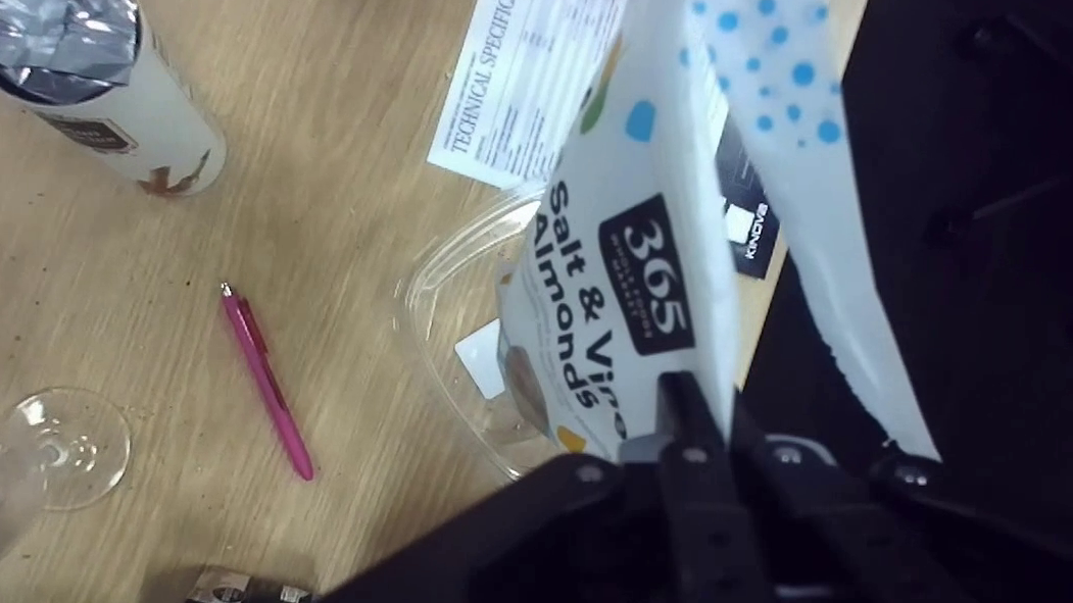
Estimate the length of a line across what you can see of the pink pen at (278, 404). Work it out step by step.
Physical size ≈ 14.0 cm
Endpoints: (226, 282), (310, 479)
Size in pixels = √((310 − 226)² + (479 − 282)²) = 214 px
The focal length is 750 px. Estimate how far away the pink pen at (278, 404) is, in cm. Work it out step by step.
Depth = focal length × physical size / size in pixels = 750 × 14.0 / 214 = 49.1 cm
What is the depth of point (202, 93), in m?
0.487
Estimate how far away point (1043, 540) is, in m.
0.103
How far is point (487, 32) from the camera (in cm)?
53.3
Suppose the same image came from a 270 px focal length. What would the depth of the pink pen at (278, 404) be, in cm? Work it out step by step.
Depth = focal length × physical size / size in pixels = 270 × 14.0 / 214 = 17.7 cm
